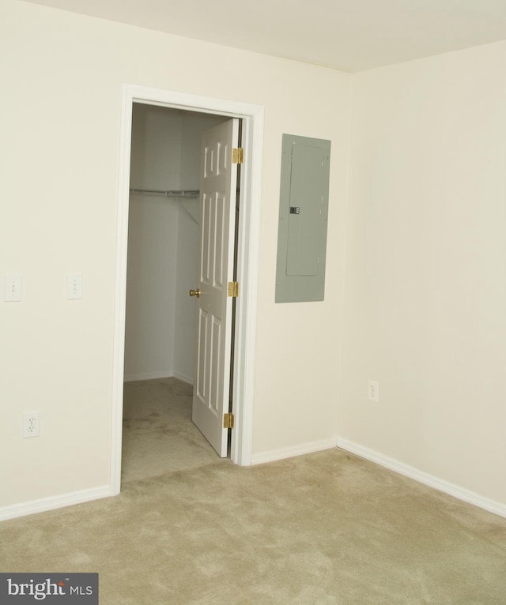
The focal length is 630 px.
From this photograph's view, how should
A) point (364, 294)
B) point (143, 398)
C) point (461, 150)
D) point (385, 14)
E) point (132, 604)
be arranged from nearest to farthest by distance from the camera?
point (132, 604), point (385, 14), point (461, 150), point (364, 294), point (143, 398)

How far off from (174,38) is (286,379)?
206 centimetres

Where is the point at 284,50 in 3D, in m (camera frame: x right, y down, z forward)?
(0.17, -1.39, 3.46)

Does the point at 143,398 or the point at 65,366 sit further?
the point at 143,398

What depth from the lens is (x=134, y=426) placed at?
4.38m

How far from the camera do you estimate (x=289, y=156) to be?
3723 mm

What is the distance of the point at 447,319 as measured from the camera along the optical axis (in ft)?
11.3

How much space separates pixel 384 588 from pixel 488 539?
73 cm

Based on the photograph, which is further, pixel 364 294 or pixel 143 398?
pixel 143 398

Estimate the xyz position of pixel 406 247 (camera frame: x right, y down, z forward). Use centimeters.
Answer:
(90, -32, 365)

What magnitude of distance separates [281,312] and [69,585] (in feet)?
6.36

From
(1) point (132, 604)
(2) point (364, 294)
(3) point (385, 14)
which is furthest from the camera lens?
(2) point (364, 294)

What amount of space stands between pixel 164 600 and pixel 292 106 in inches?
107

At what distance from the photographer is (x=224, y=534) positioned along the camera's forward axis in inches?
114

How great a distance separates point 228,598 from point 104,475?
1.12 m

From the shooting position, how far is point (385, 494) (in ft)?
11.2

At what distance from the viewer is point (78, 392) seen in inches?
124

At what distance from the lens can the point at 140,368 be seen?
5.67 m

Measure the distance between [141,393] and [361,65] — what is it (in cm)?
305

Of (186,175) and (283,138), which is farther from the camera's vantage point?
(186,175)

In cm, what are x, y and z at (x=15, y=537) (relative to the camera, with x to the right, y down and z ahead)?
(-106, 105, 279)

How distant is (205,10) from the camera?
2.84 m

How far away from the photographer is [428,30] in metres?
2.99
